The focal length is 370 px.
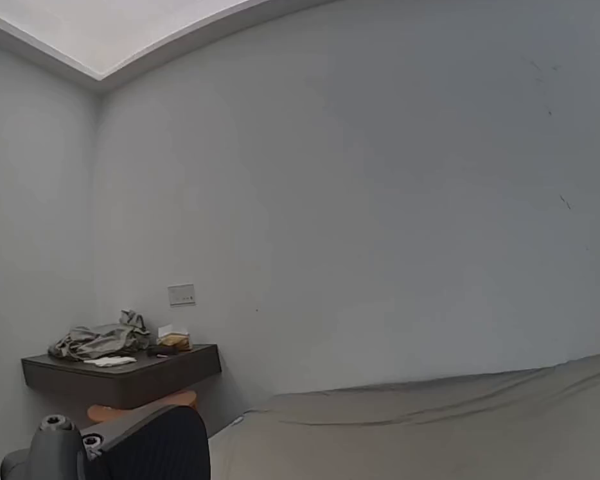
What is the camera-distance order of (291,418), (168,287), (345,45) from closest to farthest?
(291,418), (345,45), (168,287)

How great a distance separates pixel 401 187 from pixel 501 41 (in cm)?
82.8

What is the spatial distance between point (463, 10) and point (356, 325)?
1.523 m

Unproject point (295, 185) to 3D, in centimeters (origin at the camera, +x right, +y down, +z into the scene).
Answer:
(-2.5, -23.7, 161.7)

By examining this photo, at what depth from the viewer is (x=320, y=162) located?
1.578 meters

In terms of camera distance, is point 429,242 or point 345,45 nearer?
point 429,242

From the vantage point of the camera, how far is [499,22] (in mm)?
1290

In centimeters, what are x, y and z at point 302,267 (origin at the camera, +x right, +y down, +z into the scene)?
(0.8, 11.9, 157.8)

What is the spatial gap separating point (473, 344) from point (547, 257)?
458mm

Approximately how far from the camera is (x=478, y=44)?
132.7 cm

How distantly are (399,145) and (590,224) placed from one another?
85.8 cm

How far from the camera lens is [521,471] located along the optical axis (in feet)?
1.896

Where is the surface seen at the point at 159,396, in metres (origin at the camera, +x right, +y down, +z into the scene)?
(-0.585, 0.597, 1.327)

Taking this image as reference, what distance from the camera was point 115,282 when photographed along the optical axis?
2.058 metres

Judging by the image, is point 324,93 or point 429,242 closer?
point 429,242

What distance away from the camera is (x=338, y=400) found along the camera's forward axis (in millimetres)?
1356

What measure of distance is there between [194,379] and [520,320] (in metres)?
1.389

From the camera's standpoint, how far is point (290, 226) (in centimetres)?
161.2

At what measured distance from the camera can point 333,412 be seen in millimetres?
1232

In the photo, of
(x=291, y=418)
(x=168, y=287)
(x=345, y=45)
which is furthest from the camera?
(x=168, y=287)

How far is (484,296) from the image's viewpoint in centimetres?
126.5

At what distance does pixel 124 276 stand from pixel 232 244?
0.802 meters

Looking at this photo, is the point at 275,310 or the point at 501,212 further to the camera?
the point at 275,310
